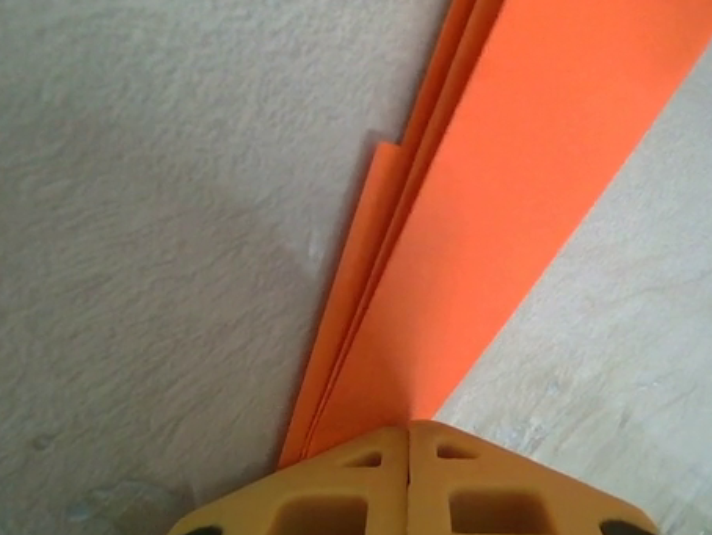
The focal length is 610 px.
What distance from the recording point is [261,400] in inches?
3.03

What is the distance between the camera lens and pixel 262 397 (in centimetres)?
7.7

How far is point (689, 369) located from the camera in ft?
0.59

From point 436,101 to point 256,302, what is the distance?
1.26 inches

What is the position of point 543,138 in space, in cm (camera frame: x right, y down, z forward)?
(2.7, -1.9, 8.7)

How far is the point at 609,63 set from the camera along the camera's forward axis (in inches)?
3.48

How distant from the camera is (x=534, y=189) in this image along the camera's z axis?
90mm

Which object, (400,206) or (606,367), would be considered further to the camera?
(606,367)

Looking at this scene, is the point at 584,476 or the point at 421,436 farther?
the point at 584,476

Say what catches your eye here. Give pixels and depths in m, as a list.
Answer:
- paper (579,93): 0.087 m

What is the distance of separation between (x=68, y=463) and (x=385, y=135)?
0.05 metres

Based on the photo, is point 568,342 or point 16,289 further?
point 568,342

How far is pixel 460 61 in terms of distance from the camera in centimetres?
7.2

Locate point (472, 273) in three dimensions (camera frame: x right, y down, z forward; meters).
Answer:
(0.017, 0.001, 0.089)

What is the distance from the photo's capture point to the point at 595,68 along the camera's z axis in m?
0.09

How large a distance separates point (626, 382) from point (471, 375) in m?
0.07

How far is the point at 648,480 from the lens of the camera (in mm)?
196

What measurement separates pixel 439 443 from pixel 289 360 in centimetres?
2.4
